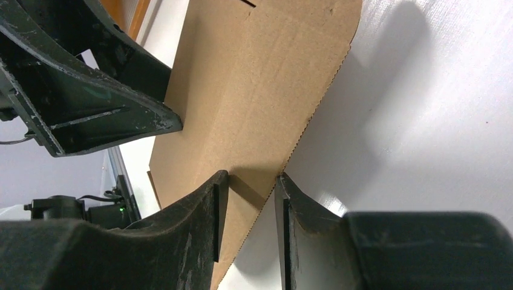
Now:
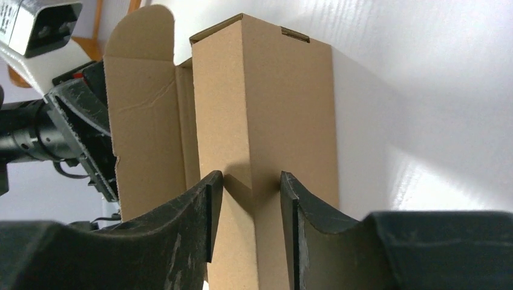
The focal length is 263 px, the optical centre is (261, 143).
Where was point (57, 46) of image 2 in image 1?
out of view
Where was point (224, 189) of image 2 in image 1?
moved
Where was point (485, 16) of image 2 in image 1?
out of view
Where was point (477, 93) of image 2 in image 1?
out of view
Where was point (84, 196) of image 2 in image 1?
[86, 166]
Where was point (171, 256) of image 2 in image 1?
on the gripper
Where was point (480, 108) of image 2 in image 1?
out of view
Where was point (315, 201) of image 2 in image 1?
on the gripper
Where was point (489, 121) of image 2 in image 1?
out of view
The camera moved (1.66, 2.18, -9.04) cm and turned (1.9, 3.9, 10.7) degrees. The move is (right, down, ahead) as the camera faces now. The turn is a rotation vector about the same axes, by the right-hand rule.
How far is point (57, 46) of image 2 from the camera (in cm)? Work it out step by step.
In image 1: out of view, so can't triangulate
Depth ~ 18.3 cm
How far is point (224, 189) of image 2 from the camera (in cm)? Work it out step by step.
In image 1: it moved, so can't triangulate
Depth ~ 15.0 cm
